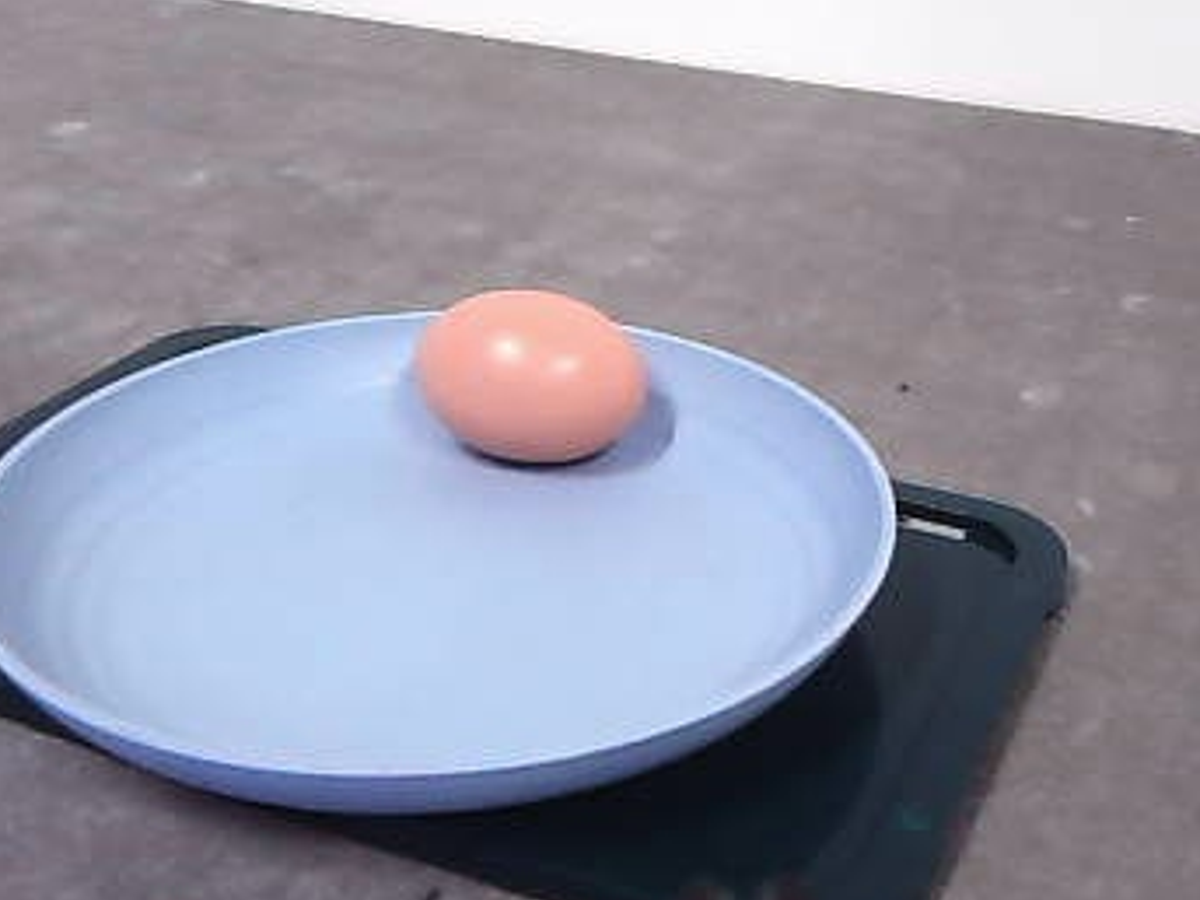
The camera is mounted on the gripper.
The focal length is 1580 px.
Sliding the black tray seen at [841, 793] over to the pinkish-brown egg would move it in the image in this vertical direction: up.
From the camera's view, relative to the black tray seen at [841, 793], the pinkish-brown egg is on the left.
Compared with the pinkish-brown egg, the light blue plate seen at [243, 565] sits to the left in the photo.
Along the image's vertical axis, the light blue plate seen at [243, 565] is displaced from the black tray seen at [841, 793] in this direction: up.
